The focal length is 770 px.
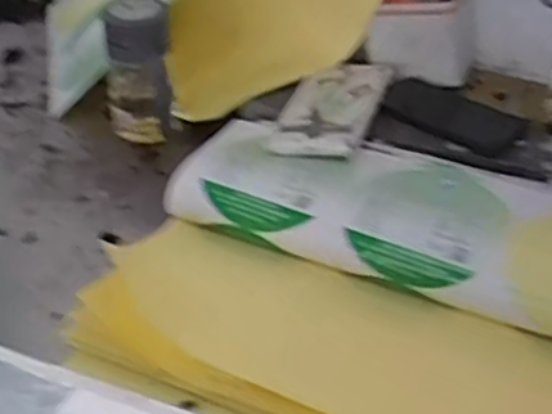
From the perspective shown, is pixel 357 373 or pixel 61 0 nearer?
pixel 357 373

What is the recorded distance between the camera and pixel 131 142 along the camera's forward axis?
0.988 m

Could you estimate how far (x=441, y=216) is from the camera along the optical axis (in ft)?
2.529

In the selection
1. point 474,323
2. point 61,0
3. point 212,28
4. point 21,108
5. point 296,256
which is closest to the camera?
point 474,323

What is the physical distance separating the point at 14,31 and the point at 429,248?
821mm

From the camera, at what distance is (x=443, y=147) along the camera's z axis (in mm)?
914

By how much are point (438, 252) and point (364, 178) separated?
14.6cm

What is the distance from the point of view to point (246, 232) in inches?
31.36

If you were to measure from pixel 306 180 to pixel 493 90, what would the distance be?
369 millimetres

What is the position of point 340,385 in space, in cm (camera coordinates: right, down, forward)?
(6.2, 17.2, 74.7)

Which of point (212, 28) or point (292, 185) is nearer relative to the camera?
point (292, 185)

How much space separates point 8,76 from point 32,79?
0.109 feet

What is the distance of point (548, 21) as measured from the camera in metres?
0.941

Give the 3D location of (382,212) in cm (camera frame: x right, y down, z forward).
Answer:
(10.8, 0.6, 78.2)

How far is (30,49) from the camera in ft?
3.866

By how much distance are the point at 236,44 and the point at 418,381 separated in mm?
681

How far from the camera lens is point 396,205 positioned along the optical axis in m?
0.804

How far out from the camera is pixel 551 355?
27.22 inches

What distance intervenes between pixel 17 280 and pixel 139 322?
184 millimetres

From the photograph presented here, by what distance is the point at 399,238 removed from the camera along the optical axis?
2.450ft

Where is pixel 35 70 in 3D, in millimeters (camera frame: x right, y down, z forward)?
(-347, -197, 1114)

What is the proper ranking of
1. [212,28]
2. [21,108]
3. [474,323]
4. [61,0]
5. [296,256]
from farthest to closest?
[61,0] > [212,28] > [21,108] > [296,256] > [474,323]

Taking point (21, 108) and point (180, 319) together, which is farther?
point (21, 108)
